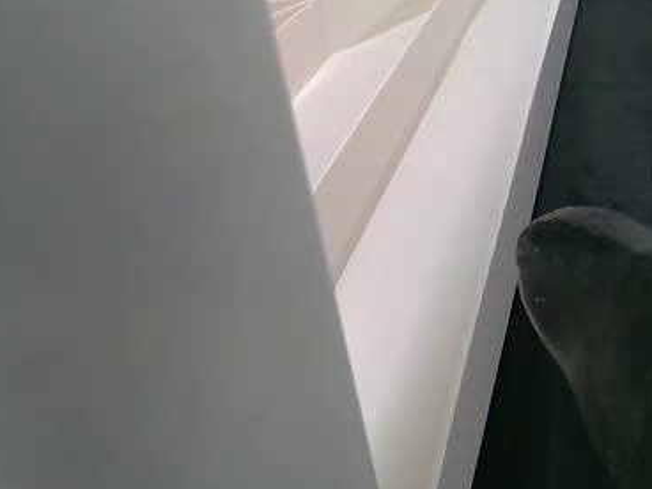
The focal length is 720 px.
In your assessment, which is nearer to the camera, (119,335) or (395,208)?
(119,335)

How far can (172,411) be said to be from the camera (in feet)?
0.213

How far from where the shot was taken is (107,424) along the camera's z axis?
60 mm

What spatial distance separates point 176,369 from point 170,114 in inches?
0.90

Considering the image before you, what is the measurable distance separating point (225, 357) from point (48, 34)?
0.034 m

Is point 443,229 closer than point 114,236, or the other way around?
point 114,236

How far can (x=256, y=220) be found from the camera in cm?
7.1

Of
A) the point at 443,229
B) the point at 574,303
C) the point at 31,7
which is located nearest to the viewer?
the point at 31,7

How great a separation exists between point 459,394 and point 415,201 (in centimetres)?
9.2

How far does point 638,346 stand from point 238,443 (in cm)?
4.3

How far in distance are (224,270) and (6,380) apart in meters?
0.022

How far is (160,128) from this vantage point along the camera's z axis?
5.9 centimetres

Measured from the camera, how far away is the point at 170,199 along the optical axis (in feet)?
0.200

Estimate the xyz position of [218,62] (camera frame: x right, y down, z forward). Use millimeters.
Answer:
(-10, -17, 65)

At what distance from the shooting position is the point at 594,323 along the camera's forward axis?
8.5cm

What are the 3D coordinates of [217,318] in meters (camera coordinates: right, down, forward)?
(-0.010, 0.007, 0.067)

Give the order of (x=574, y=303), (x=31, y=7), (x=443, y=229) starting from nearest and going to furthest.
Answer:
1. (x=31, y=7)
2. (x=574, y=303)
3. (x=443, y=229)

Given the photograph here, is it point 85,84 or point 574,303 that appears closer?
point 85,84

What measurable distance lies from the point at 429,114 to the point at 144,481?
24.1 cm

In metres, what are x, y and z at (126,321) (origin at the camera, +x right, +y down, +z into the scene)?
(-0.017, 0.007, 0.060)

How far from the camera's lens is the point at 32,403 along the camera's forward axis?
0.182 ft

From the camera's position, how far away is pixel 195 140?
0.062 m

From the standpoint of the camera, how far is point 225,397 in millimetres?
69
